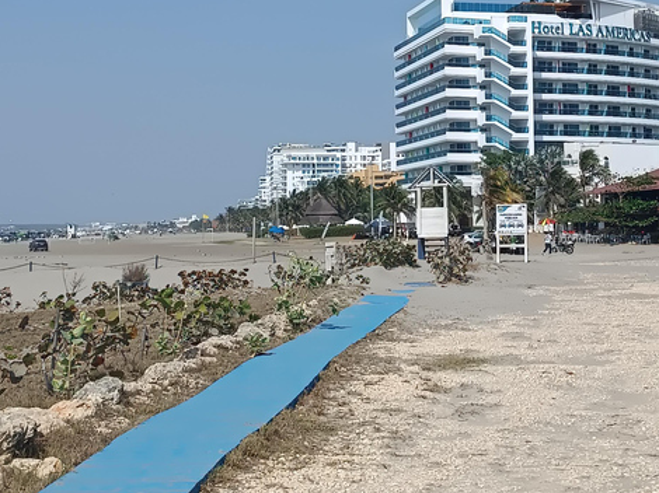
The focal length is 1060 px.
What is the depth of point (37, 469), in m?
7.039
